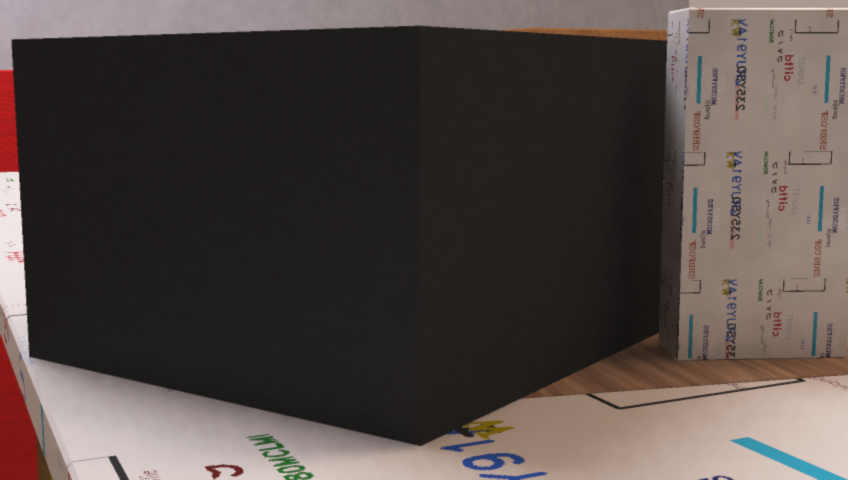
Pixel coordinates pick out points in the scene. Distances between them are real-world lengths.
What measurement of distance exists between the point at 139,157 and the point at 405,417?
187 millimetres

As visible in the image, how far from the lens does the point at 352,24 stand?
3841 mm

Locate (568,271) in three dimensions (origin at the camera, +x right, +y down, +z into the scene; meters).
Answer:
(0.072, 0.016, 0.552)

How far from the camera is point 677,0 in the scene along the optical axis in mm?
5462

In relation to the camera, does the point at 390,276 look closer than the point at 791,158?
Yes

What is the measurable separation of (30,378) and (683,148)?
0.358m

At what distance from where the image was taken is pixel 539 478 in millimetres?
421

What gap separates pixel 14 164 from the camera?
7.555 feet

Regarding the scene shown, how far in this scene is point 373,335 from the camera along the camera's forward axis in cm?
46.3

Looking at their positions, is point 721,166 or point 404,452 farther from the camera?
point 721,166

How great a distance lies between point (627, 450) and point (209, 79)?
0.244 m

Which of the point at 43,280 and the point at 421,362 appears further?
the point at 43,280

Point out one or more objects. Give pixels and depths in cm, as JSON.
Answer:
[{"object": "box", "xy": [755, 184], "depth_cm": 57.8}]

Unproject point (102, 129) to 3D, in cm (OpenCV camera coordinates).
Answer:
(-15.8, -5.4, 54.5)

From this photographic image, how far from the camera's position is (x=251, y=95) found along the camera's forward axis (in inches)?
19.13

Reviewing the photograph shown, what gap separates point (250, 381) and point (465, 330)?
0.105 metres

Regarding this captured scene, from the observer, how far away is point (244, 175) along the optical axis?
494 mm

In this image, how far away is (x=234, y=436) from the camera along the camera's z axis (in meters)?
0.471
